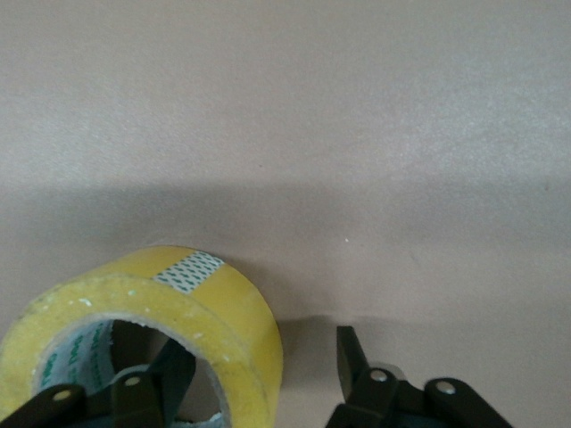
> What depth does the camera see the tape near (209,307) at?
Approx. 4.8 in.
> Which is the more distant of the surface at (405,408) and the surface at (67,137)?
The surface at (67,137).
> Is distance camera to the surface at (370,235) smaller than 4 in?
No.
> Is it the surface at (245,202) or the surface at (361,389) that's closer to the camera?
The surface at (361,389).
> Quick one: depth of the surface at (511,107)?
Approx. 5.6 in.
